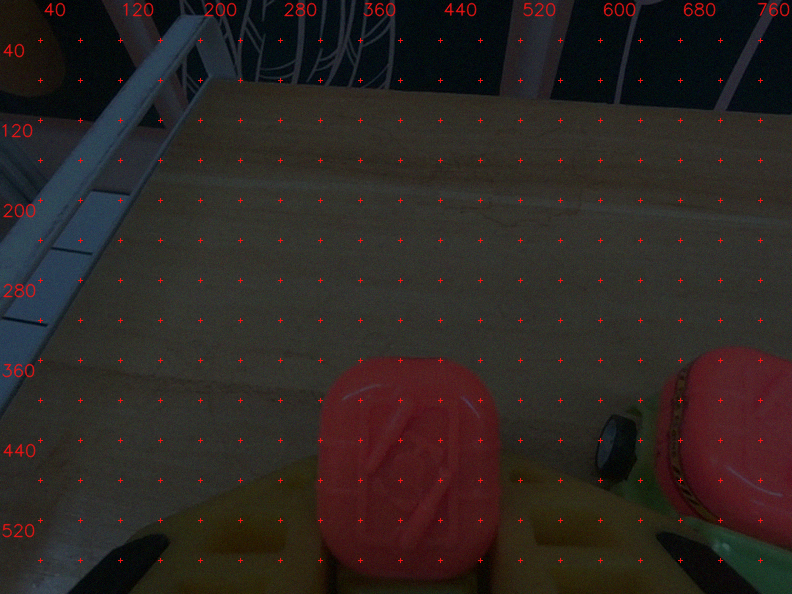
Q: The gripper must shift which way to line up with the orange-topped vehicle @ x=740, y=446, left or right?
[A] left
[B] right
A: B
